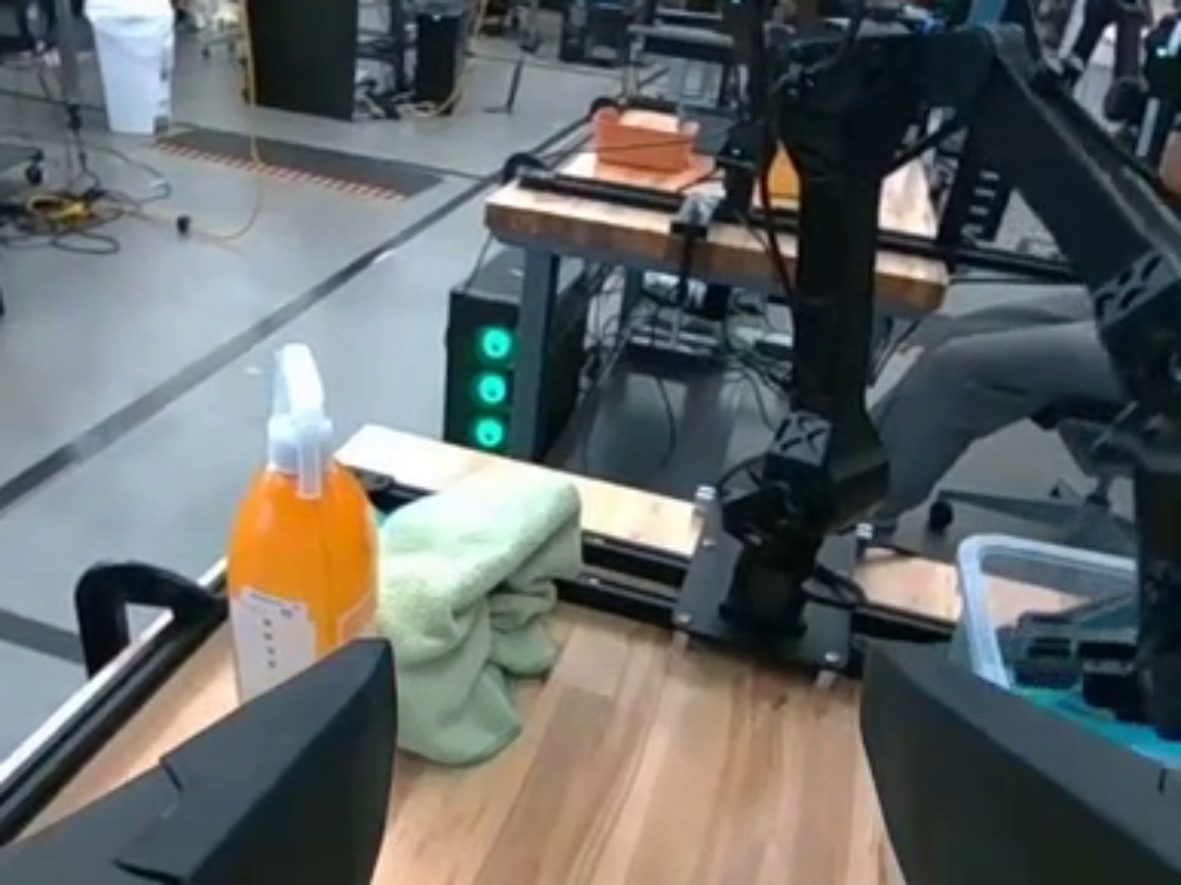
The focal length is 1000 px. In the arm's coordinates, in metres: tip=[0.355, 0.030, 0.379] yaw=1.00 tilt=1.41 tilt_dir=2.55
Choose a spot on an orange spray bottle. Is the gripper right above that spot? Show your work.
Orange spray bottle: at (304, 577)
Going straight down, the gripper lands: below the picture
Gap right in the picture ≈ -0.121 m
Gap up in the picture ≈ 0.355 m
Picture right, in the arm's axes = (cos(yaw), sin(yaw)) = (cos(1.00), sin(1.00)) = (0.540, 0.841)
Picture up, in the arm's axes = (-sin(yaw), cos(yaw)) = (-0.841, 0.540)
Move = gap right × picture right + gap up × picture up = -0.121 × (0.540, 0.841) + 0.355 × (-0.841, 0.540) = (-0.364, 0.090) m
Goal = tip + move = (0.355, 0.030) + (-0.364, 0.090) = (-0.009, 0.120) m
Length of the move = √((-0.364)² + 0.090²) = 0.375 m
Lined up (within 0.02 m)? 0.375 ≥ 0.02, so no
